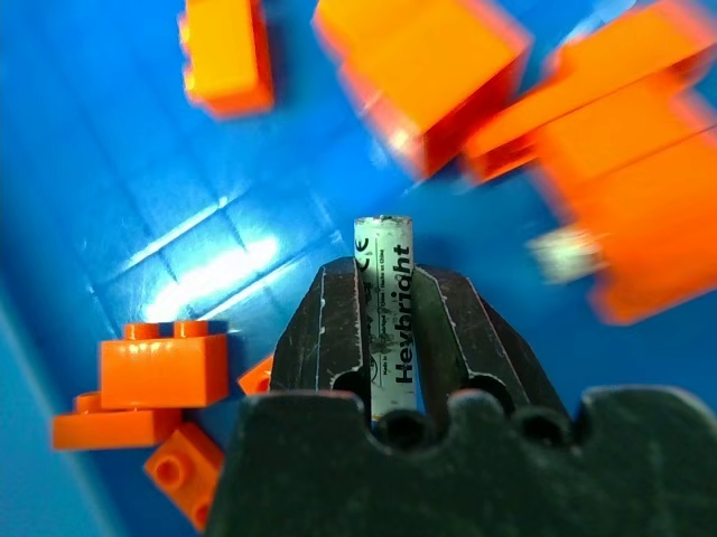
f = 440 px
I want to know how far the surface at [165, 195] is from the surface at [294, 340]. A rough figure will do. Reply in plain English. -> 4 inches
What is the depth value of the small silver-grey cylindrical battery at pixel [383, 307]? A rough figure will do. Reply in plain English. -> Estimated at 4 inches.
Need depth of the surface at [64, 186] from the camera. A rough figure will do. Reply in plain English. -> It's 6 inches away.
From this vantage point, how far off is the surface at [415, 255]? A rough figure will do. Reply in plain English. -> It's roughly 5 inches from the lens.
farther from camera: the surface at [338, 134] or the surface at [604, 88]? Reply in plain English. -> My answer is the surface at [338, 134].
